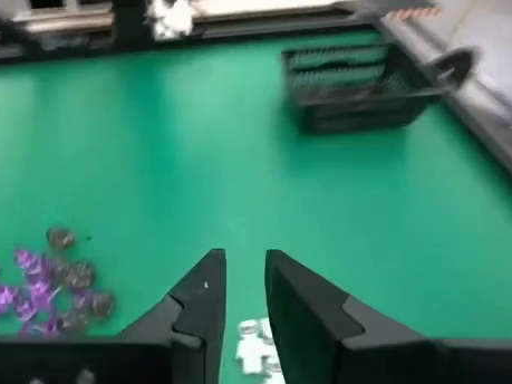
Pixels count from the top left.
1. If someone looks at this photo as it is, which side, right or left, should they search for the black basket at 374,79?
right
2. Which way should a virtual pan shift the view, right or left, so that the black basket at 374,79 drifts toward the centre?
right
